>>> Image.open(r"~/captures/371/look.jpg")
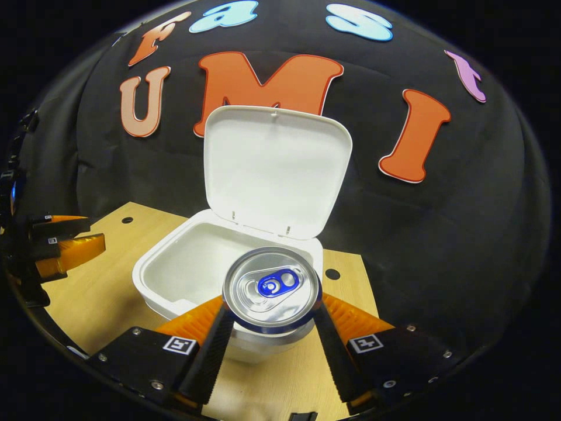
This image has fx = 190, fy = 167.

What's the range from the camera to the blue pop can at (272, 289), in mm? 117mm
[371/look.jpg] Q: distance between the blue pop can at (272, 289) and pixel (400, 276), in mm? 686mm
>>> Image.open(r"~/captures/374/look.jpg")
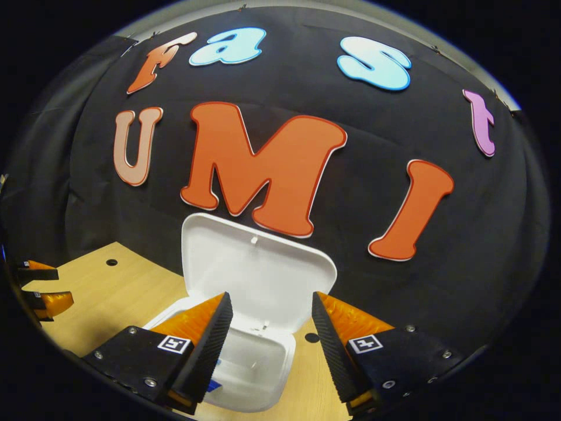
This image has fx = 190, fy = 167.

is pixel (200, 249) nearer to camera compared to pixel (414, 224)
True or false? true
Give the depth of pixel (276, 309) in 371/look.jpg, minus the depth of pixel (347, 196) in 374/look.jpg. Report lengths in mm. -276mm
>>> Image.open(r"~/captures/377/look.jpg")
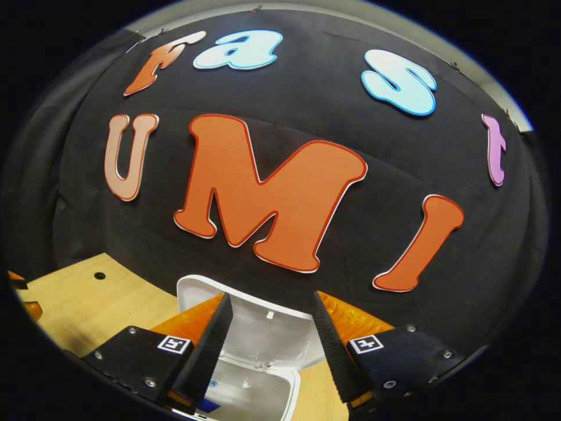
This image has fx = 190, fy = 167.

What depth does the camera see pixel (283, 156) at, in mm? 321mm
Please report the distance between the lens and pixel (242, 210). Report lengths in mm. 359mm
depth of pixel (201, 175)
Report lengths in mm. 349mm
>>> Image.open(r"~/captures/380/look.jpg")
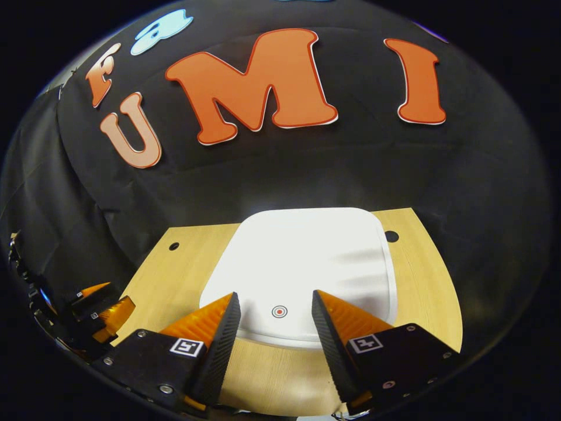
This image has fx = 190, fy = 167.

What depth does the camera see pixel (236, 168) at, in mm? 502mm
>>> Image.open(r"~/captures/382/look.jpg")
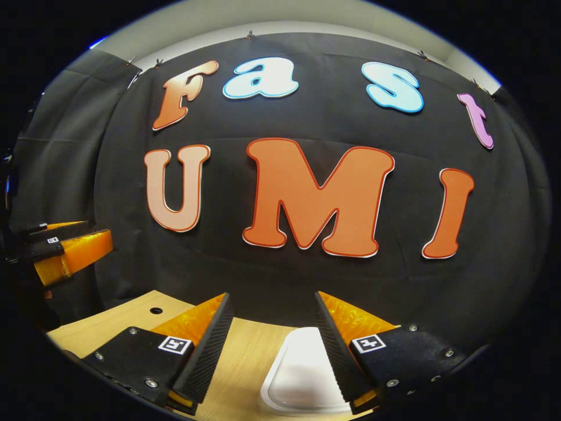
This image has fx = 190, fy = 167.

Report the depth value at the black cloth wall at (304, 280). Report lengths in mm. 471mm
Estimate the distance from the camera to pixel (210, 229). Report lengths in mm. 492mm
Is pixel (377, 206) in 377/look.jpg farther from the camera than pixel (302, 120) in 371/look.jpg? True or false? true
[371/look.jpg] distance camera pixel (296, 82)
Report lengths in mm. 326mm
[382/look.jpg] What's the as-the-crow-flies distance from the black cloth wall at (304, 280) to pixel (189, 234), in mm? 369mm
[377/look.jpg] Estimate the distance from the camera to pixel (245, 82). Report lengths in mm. 287mm
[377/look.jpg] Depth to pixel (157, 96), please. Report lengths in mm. 311mm
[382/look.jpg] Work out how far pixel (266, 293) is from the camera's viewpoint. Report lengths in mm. 504mm
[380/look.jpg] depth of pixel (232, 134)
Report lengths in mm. 413mm
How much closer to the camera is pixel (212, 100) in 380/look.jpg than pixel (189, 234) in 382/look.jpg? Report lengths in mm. 174mm
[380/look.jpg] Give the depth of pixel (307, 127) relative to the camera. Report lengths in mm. 387mm
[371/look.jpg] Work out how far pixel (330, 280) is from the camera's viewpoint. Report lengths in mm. 532mm
